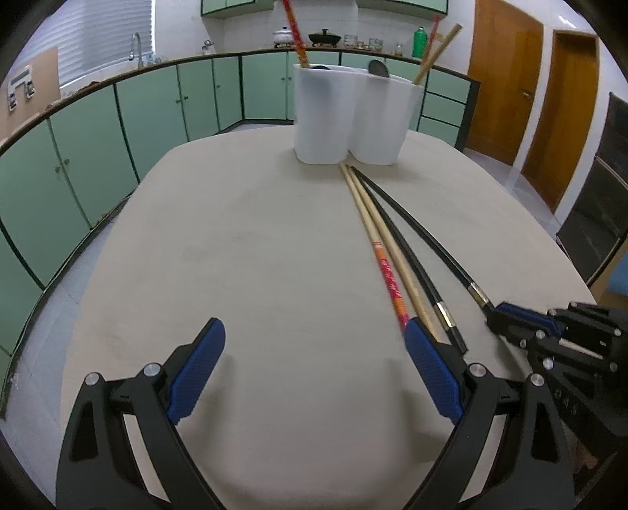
* **the spot at pixel (x=153, y=200) camera depth (cm):** 22.8
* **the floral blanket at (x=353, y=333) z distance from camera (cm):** floral blanket not found
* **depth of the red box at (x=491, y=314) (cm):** no red box in view
* **the holder at (x=353, y=117) z-depth (cm):** 24.2
